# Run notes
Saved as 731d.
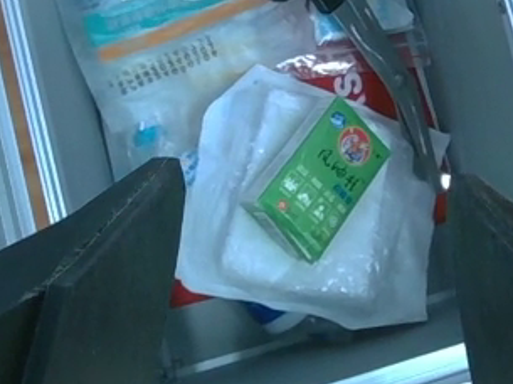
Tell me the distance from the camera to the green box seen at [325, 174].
275 mm

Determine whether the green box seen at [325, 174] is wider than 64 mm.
no

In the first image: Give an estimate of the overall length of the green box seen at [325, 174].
56 mm

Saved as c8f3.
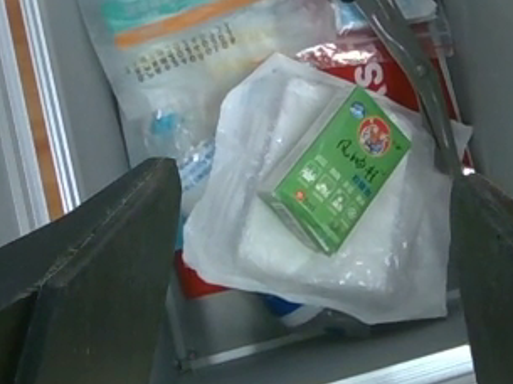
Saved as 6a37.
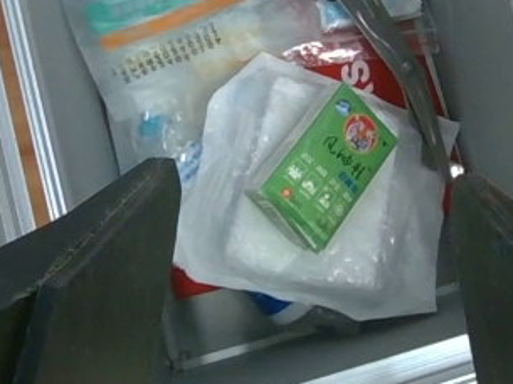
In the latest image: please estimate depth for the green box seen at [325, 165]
269 mm

